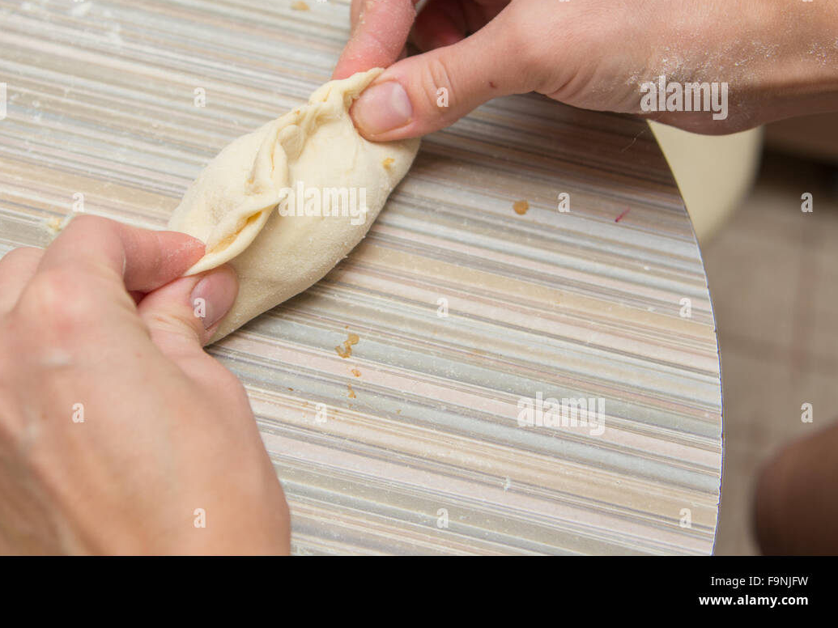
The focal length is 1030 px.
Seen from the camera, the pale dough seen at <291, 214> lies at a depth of 35.6 cm.
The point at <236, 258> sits 35.4 cm from the camera.
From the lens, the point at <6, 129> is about 39.7 cm away.
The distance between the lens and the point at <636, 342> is 37.7 cm.
